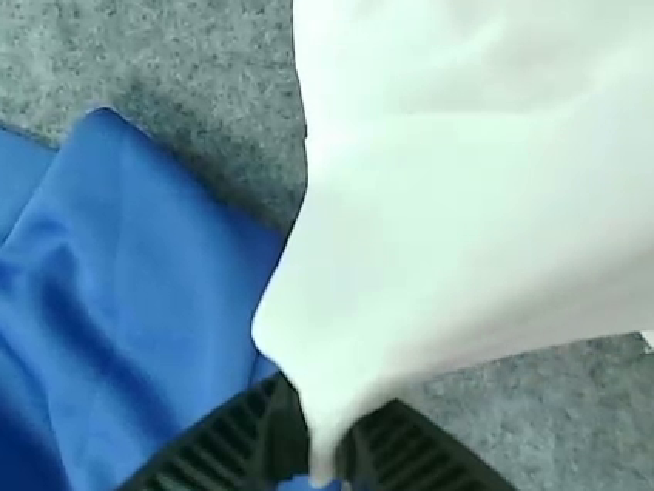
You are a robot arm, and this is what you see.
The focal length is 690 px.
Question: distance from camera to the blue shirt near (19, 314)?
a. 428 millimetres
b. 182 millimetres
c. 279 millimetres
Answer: b.

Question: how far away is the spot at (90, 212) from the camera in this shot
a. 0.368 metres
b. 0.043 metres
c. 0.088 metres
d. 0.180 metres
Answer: d.

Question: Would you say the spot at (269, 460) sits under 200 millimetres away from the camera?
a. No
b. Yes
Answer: b.

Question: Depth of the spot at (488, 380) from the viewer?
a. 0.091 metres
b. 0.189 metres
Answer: b.

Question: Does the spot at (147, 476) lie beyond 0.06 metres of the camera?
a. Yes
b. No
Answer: a.

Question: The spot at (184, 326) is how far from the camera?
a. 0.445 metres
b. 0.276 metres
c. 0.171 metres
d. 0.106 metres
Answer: c.

